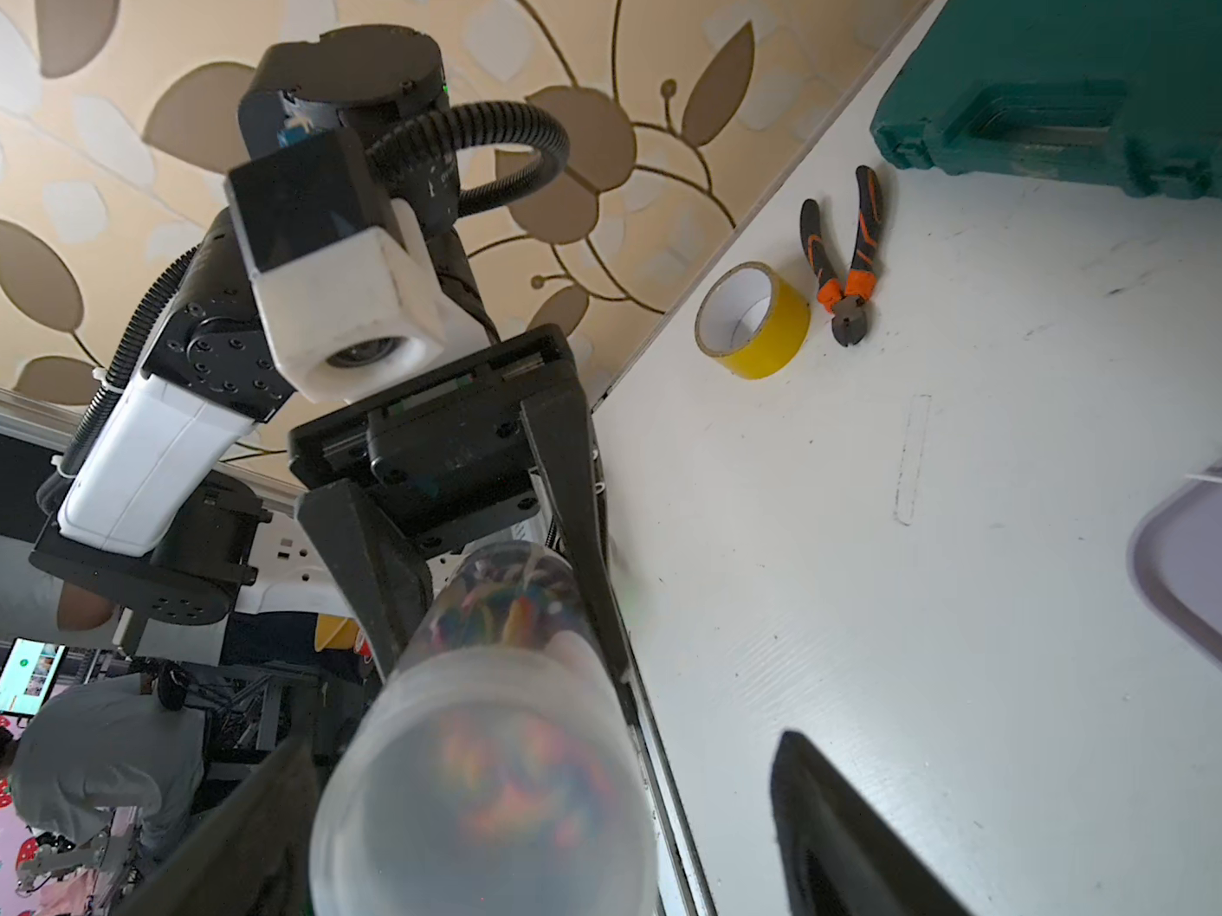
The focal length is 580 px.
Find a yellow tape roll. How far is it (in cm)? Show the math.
Location: (770, 303)
Edge pixels: (711, 288), (792, 357)
Size in pixels = sqrt((792 - 711)^2 + (357 - 288)^2) = 106 px
True size ≈ 10.1 cm
Depth = focal length * true size / size in pixels = 580 * 10.1 / 106 = 55.3 cm
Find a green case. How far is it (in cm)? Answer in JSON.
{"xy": [1134, 61], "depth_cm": 32.2}
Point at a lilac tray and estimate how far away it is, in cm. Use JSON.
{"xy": [1209, 563], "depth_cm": 27.5}
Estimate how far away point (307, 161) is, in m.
0.12
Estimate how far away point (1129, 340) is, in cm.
32.7
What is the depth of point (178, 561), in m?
0.41
